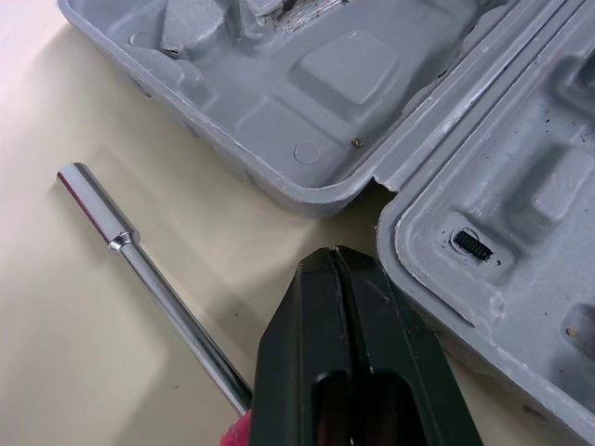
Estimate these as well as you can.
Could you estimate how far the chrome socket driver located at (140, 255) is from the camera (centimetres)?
10.6
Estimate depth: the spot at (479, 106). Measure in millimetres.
101
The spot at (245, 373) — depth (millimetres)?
94
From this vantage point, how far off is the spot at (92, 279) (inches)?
4.3
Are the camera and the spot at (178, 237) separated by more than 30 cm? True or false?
False.
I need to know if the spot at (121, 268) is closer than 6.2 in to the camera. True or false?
True.
